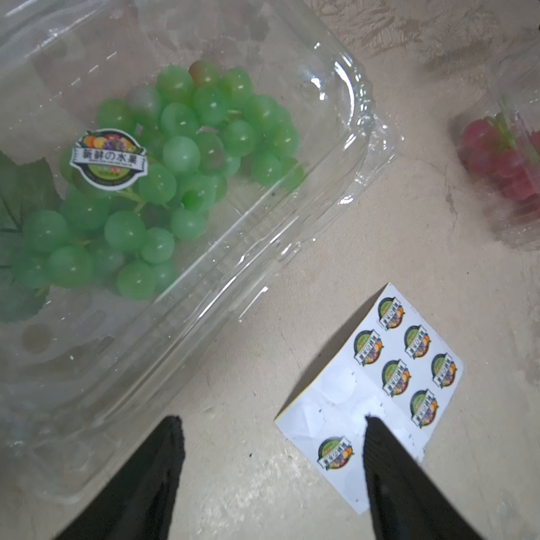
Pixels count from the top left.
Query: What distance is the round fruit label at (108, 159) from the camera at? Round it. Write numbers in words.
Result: four inches
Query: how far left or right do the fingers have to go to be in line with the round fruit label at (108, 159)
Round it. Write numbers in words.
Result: two inches to the left
